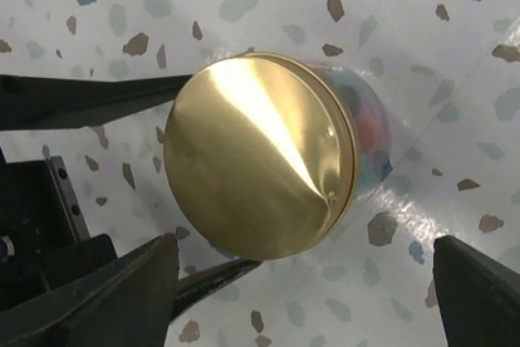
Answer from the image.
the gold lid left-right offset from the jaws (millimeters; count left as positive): 17
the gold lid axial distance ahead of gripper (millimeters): 49
